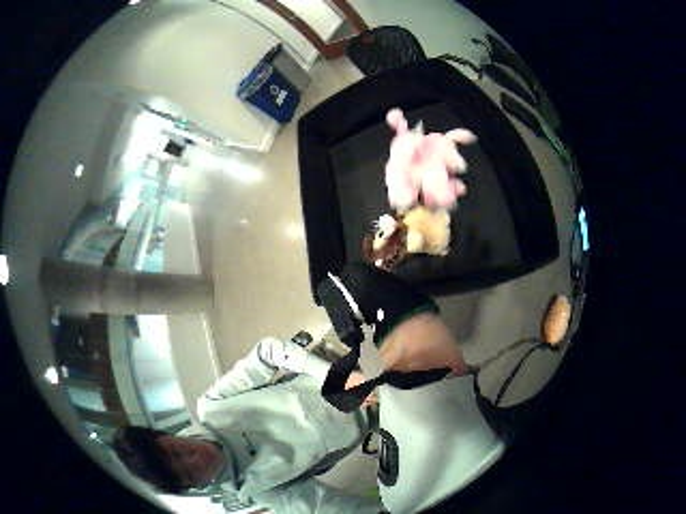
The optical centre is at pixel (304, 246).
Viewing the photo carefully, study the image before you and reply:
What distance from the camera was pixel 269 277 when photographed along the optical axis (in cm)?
161.6

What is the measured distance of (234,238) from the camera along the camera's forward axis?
2.152 metres

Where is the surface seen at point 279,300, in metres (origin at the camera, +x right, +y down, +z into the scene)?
(-0.228, 0.513, 1.484)

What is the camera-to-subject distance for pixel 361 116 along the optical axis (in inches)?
12.22

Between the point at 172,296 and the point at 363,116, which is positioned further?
the point at 172,296

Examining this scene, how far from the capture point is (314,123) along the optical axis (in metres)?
0.329

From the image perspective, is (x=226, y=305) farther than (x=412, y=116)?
Yes

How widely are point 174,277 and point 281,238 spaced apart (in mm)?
1929

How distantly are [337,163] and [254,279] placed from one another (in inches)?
64.09

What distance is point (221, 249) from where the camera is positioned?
237.3 centimetres

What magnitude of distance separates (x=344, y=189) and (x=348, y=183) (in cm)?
1.8

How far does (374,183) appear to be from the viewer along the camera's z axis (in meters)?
0.328

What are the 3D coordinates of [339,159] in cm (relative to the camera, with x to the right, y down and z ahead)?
(8.9, -21.9, 38.7)

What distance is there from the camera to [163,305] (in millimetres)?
1797

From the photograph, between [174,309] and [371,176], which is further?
[174,309]

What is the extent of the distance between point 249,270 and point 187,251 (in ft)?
7.367

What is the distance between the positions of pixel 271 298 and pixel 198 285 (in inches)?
60.08

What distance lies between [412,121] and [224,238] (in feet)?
8.368

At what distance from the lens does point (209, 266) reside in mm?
2662

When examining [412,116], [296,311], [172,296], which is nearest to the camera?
[412,116]

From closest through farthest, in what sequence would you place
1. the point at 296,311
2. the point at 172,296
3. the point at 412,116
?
the point at 412,116
the point at 296,311
the point at 172,296

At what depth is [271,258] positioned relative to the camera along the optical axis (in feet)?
5.325

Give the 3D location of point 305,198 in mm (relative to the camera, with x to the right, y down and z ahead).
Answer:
(2, -83, 281)
